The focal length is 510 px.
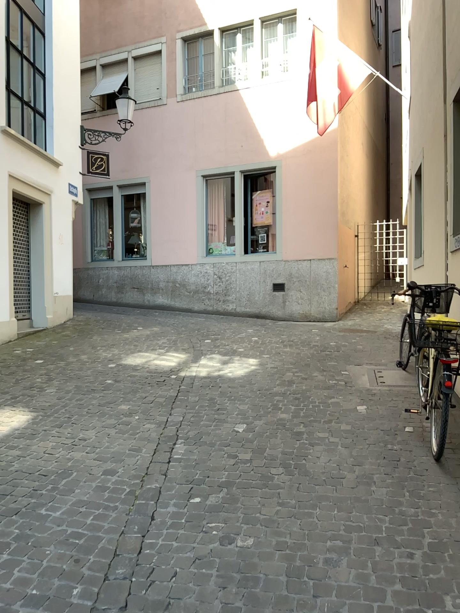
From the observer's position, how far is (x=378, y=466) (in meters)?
3.28

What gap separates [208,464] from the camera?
3434mm

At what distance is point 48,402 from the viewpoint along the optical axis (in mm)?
4715

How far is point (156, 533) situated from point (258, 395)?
2.46 meters

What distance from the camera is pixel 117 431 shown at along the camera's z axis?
4.06m

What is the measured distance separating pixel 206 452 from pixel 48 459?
1076 millimetres

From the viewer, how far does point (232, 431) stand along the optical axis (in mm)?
4047

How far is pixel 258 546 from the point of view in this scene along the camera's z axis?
96.4 inches

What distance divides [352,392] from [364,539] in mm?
2493

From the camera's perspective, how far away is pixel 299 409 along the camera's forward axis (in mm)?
4488

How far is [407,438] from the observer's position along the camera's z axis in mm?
3750

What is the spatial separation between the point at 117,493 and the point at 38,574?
2.56ft

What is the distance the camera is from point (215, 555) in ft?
7.85

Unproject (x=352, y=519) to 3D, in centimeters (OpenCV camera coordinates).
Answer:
(63, 111, 265)

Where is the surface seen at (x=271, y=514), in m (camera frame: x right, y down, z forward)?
(0.21, 1.12, 2.73)

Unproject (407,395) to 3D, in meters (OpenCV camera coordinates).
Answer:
(1.64, 0.84, 4.77)
